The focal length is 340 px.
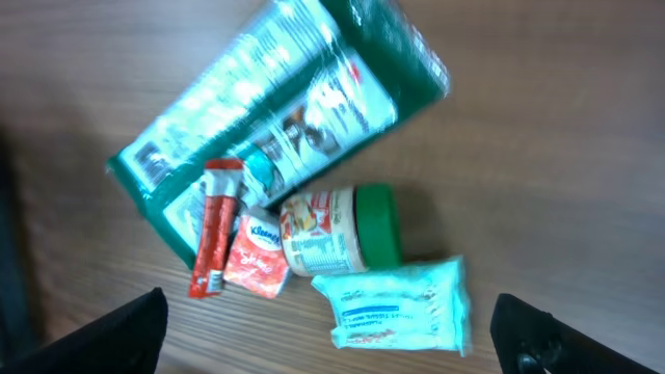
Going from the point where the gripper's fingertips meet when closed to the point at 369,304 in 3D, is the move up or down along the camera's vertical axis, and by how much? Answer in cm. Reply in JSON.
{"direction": "down", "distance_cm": 6.7}

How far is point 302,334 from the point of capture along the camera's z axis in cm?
34.3

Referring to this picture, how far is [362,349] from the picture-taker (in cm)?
33.0

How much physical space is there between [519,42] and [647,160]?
4.97 inches

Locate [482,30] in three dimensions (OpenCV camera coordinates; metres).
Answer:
(0.114, -0.116, 0.249)

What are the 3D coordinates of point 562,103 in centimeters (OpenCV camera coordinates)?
(17.2, -6.1, 24.7)

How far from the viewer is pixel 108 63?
1.089 feet

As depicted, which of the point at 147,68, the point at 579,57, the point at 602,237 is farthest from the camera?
the point at 147,68

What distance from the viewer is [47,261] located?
1.345 feet

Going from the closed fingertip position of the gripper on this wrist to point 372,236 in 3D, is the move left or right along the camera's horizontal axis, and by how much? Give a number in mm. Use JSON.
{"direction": "right", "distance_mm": 30}

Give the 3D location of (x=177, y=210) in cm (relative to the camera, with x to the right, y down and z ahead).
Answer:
(-14.9, 2.4, 32.8)

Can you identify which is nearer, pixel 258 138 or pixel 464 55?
pixel 464 55

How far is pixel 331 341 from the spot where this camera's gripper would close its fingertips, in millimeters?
270

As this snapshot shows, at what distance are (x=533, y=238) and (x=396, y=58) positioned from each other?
181 millimetres

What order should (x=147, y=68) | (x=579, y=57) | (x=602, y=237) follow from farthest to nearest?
(x=147, y=68) → (x=602, y=237) → (x=579, y=57)

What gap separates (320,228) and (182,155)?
0.160 metres

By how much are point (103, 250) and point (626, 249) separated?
50.5cm

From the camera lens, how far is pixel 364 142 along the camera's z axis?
282 mm

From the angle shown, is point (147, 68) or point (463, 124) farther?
point (147, 68)

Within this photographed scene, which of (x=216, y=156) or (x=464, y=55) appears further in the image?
(x=216, y=156)

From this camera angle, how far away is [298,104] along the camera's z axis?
0.281 meters

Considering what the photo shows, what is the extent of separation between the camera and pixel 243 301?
352mm

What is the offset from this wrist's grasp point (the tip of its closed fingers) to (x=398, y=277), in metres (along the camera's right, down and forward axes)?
(0.058, 0.042, 0.185)

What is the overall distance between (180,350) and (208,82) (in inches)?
11.96

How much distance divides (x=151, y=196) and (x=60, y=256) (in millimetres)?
179

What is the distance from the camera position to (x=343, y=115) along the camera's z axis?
0.274m

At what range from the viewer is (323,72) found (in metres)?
0.271
